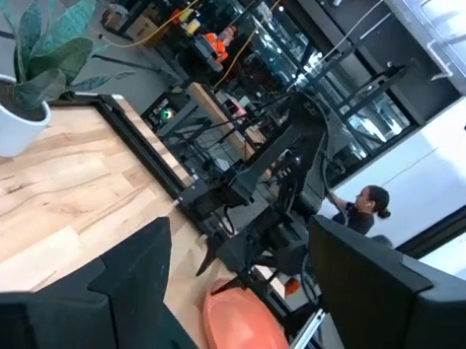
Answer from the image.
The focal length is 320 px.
Judged from the camera's view, is the sentence 'the green plant is not on the gripper's left' false or true?
(A) true
(B) false
B
If the green plant were reflected across the gripper in the camera view, which side of the gripper would it end up on, right or left?
(A) right
(B) left
A
